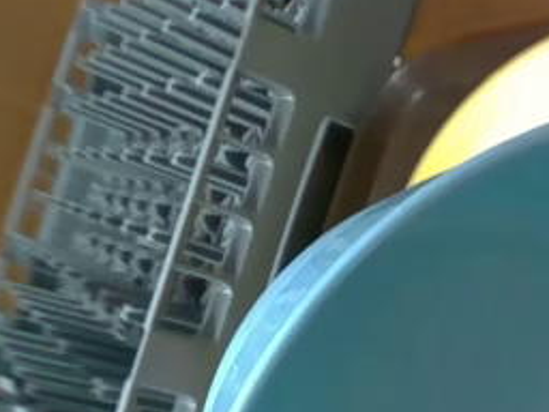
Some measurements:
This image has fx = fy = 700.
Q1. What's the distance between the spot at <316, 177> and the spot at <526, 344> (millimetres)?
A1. ~297 millimetres.

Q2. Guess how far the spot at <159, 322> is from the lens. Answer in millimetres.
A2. ~389 millimetres.

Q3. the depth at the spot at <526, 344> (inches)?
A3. ~5.3 inches.

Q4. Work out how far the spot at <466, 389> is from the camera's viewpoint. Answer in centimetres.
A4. ~13.4 centimetres.

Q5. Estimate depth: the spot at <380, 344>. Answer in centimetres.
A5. ~12.9 centimetres.

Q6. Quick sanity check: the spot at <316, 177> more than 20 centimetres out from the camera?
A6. Yep.

